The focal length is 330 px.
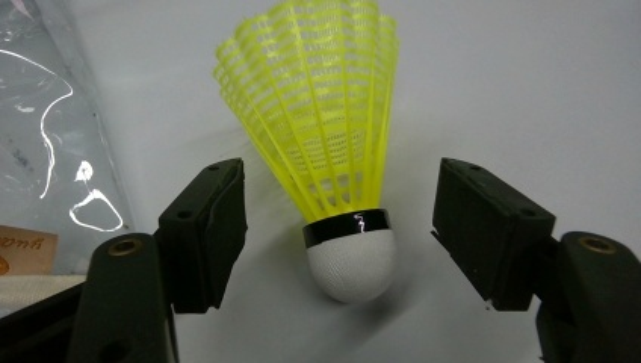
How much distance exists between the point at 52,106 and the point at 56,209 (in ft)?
0.190

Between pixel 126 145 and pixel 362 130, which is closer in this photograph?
pixel 362 130

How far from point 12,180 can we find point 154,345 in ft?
0.430

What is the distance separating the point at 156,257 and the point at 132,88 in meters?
0.126

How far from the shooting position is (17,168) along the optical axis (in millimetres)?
132

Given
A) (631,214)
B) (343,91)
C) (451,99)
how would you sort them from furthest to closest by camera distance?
(451,99) → (631,214) → (343,91)

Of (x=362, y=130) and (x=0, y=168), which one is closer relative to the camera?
(x=362, y=130)

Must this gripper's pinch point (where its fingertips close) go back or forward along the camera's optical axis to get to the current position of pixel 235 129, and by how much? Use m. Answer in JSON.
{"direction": "forward", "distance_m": 0.029}

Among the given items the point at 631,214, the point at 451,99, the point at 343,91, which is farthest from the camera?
the point at 451,99

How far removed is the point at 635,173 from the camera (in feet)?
0.419

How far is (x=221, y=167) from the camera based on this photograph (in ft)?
0.296

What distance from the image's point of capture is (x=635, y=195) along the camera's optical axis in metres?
0.123

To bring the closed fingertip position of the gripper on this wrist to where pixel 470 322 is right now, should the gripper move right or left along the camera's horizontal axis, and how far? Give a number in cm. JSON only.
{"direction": "right", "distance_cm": 3.7}

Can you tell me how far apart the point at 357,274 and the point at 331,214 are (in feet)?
0.059

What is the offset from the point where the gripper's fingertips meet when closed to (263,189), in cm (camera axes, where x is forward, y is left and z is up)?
(1.3, 3.1, 0.4)

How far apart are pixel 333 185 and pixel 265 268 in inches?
1.58

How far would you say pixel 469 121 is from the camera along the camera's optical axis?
0.468 ft

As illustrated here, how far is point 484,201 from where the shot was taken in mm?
75

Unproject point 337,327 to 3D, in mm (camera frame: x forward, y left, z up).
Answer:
(101, -5, -45)

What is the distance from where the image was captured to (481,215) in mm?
76

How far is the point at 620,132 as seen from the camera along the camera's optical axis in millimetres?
138

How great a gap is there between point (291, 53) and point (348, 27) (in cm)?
1.7

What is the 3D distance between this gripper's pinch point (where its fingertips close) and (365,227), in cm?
2.4

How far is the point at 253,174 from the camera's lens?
13.0cm

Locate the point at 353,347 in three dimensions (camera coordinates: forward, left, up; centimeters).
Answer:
(9.8, -1.0, -5.0)

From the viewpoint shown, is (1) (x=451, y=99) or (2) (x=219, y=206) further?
(1) (x=451, y=99)

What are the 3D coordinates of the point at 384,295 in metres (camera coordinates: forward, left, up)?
(0.106, -0.021, -0.037)
